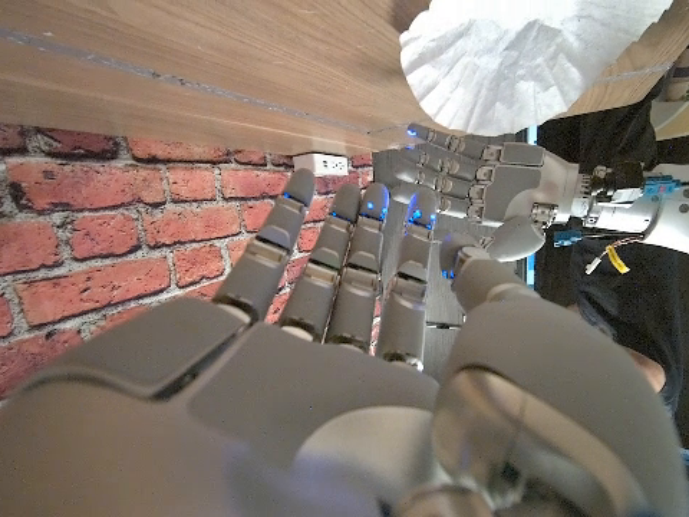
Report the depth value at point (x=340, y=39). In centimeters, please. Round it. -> approximately 27 centimeters
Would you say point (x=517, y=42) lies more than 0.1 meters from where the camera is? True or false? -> true
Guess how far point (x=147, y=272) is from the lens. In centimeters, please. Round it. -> approximately 56 centimeters
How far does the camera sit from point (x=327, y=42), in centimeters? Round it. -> approximately 28 centimeters
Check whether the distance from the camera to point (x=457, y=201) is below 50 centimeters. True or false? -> true
